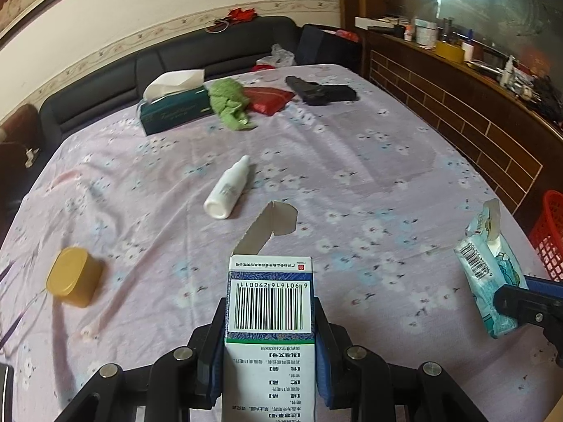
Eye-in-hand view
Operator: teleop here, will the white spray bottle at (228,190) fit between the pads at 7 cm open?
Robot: yep
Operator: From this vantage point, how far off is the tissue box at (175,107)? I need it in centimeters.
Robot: 40.4 cm
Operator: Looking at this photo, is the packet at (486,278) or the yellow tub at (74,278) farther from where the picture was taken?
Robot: the yellow tub
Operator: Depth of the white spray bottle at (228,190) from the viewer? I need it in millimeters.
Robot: 271 mm
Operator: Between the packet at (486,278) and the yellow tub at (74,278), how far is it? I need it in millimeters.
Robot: 352 mm
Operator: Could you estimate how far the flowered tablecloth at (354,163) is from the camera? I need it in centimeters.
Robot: 30.8 cm
